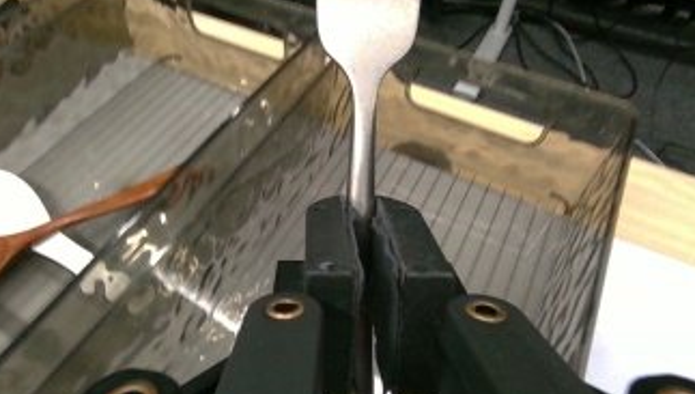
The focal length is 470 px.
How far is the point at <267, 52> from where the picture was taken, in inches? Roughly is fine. approximately 13 in
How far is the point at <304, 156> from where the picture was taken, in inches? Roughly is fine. approximately 11 in
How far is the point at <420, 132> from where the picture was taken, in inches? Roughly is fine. approximately 12 in
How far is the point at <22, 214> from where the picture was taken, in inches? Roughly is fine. approximately 10 in
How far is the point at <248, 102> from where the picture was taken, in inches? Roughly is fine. approximately 9 in
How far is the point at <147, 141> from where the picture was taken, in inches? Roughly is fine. approximately 12 in
